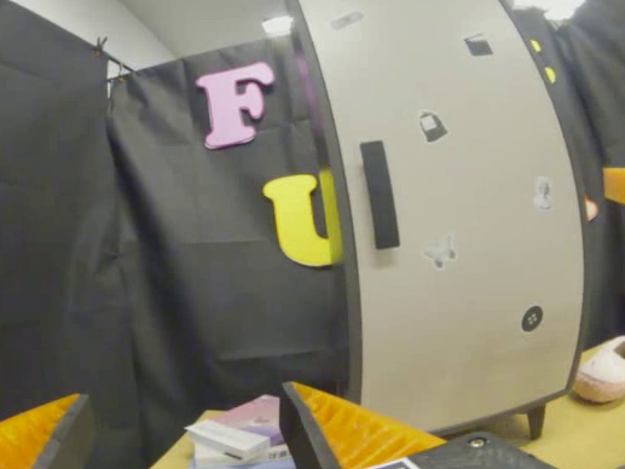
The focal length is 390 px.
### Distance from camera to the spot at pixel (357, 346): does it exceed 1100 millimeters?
No.

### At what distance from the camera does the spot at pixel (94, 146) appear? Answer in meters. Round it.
Close to 1.15 meters.

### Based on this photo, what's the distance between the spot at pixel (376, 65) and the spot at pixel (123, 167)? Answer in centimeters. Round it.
Around 99 centimeters, point to point.

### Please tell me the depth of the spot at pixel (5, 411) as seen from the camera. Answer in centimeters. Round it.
I'd estimate 61 centimeters.

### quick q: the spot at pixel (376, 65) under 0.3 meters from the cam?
No.

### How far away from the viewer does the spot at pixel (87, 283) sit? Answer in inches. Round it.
About 38 inches.

